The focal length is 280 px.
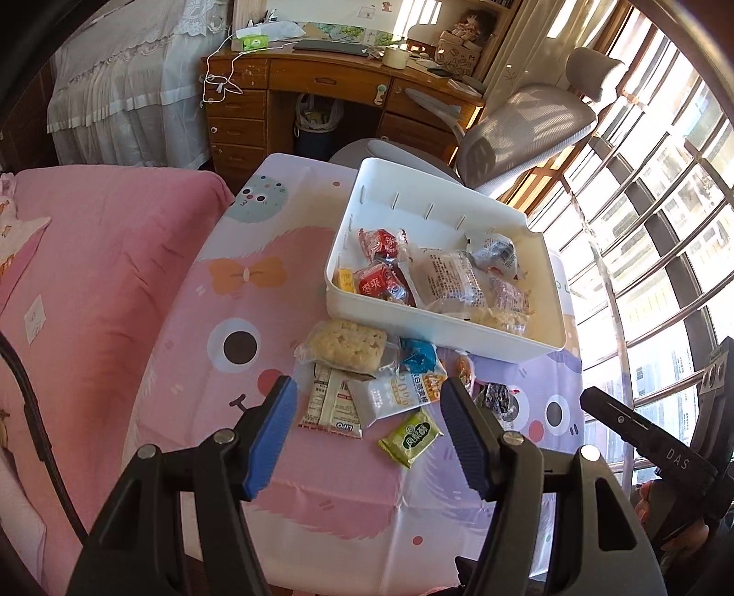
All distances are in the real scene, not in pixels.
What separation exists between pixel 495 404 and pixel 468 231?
0.298m

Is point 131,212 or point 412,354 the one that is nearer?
point 412,354

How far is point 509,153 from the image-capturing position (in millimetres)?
569

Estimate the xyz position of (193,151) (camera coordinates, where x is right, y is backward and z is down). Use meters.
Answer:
(-0.908, -1.115, -0.844)

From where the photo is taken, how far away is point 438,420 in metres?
0.318

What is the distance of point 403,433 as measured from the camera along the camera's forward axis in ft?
0.947

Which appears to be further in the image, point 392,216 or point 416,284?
point 392,216

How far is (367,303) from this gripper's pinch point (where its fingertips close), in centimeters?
15.6

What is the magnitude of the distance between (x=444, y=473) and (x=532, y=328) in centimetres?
24.7

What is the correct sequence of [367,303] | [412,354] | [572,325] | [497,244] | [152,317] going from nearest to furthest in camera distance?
[367,303], [412,354], [497,244], [572,325], [152,317]

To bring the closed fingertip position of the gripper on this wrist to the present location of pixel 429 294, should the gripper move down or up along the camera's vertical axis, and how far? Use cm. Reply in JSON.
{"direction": "up", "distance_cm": 5.6}

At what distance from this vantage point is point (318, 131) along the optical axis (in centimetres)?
126.4

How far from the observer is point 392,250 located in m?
0.387

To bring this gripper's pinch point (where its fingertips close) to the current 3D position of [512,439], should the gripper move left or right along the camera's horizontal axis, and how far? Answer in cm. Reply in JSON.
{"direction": "right", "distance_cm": 4.5}

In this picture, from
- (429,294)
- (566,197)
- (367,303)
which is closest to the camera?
(367,303)

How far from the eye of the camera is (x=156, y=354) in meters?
0.280

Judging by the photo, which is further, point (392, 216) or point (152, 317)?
point (152, 317)

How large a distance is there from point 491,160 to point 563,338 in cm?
57.9

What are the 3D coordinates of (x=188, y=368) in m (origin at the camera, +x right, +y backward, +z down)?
(-0.210, -0.284, 0.068)

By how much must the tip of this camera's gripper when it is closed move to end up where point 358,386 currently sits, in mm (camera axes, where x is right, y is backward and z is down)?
(-8, -165, 46)

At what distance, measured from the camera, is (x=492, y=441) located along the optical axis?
7.3cm

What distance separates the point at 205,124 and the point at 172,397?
1.464 meters

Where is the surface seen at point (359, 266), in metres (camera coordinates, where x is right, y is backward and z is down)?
(-0.008, -0.387, -0.062)

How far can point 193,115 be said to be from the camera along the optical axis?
37.26 inches

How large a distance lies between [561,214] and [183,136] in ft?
5.376

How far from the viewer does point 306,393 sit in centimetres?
30.4

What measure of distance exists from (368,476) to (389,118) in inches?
44.91
